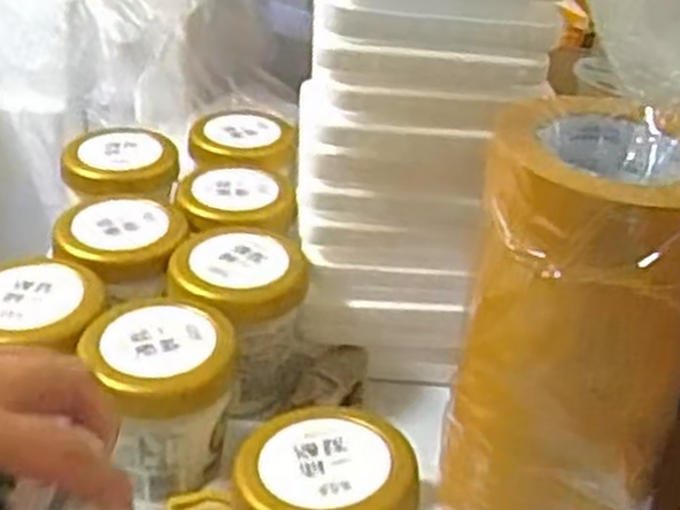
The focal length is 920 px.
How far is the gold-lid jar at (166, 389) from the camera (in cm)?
54.8
